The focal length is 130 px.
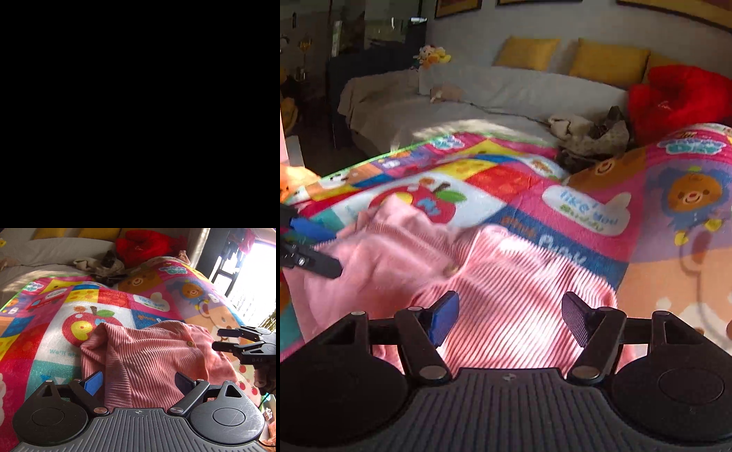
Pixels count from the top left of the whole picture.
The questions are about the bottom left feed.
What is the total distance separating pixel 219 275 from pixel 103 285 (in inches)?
128.97

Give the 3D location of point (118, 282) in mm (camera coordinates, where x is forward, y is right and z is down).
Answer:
(622, -106, -313)

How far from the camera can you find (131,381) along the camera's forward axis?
142 mm

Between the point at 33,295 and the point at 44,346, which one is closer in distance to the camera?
the point at 44,346

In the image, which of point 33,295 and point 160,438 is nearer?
point 160,438

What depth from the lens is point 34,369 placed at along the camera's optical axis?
0.139 meters

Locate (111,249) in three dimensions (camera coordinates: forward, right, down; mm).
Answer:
(879, -232, -799)

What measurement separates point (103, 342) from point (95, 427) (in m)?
0.169

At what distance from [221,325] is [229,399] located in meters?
0.400

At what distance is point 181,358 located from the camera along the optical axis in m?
0.186

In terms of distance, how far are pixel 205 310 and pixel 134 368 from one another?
385 mm

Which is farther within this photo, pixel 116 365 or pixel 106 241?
pixel 106 241

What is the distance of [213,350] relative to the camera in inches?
8.85

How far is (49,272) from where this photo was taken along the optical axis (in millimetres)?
625

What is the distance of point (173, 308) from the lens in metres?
0.462

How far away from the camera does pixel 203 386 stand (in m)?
0.083

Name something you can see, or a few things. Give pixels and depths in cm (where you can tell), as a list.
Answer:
- colourful cartoon blanket (112, 296): 37.6 cm
- small button (190, 343): 21.7 cm
- pink ribbed garment (155, 358): 16.5 cm
- bright window (255, 279)

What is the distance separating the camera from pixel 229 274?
2.124 metres
